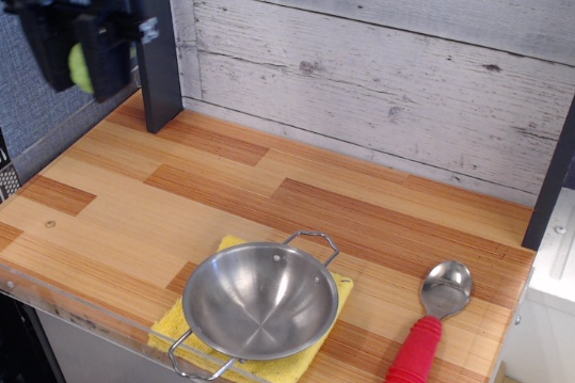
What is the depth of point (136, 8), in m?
0.322
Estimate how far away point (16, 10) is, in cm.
36.4
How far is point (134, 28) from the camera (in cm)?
32.7
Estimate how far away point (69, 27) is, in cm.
35.0
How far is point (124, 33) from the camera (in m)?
0.333
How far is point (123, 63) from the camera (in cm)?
36.6
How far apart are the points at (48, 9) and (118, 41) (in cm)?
4.4
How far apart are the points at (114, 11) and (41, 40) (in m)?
0.049
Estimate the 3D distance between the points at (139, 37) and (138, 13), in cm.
1.2
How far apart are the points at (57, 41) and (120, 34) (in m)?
0.054
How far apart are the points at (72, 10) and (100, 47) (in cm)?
2.9
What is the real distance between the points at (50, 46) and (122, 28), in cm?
5.6
